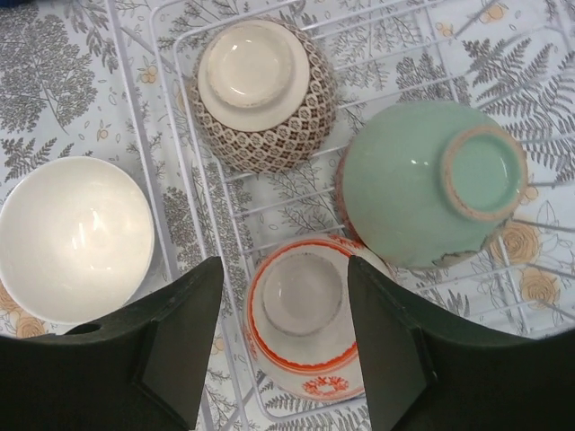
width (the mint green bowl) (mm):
103
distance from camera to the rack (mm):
300
